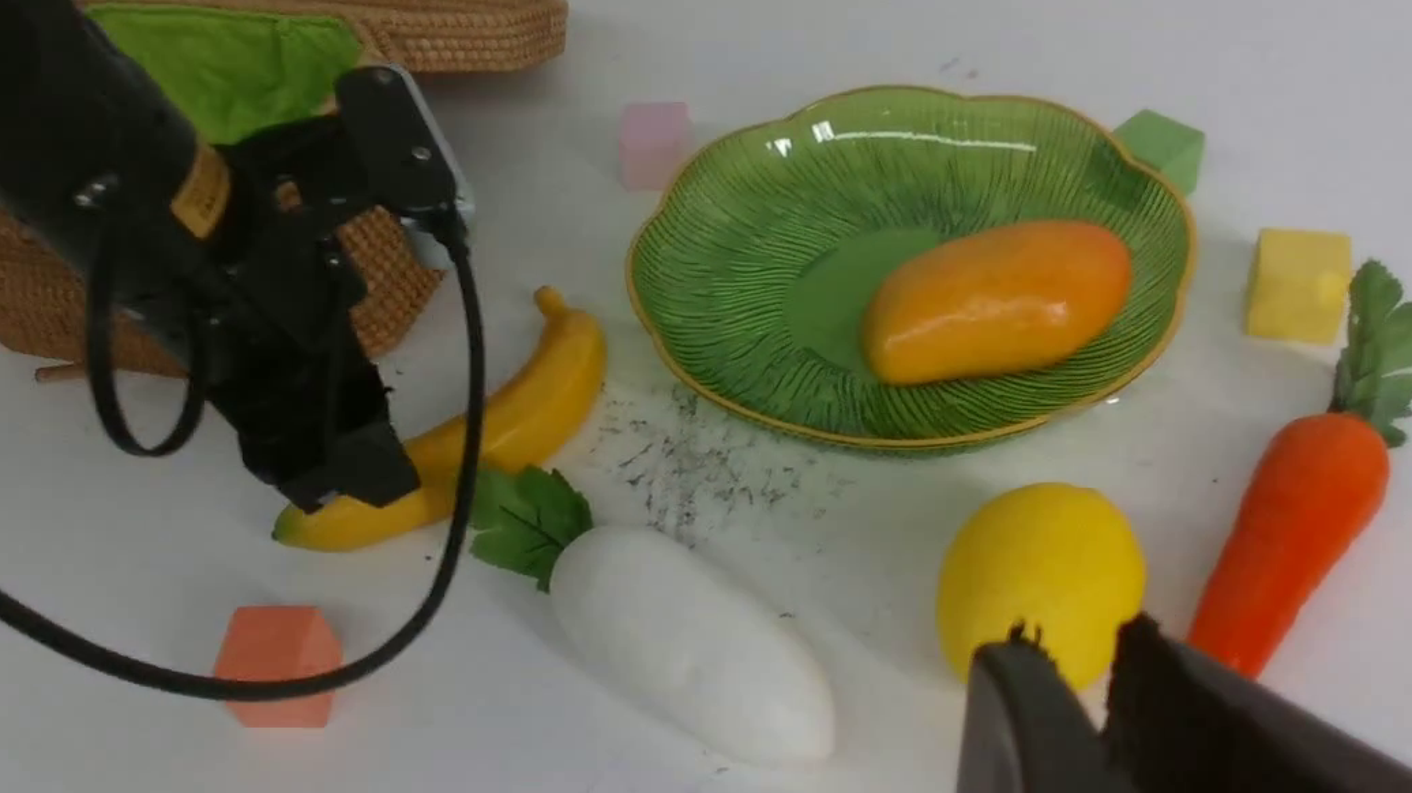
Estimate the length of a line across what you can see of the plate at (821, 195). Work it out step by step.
Physical size ≈ 24.1 cm
Opposite edges: (632, 244), (1183, 296)
Size in pixels = √((1183 - 632)² + (296 - 244)²) = 553 px
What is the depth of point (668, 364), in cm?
54.1
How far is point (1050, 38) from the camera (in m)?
0.717
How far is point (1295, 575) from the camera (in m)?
0.431
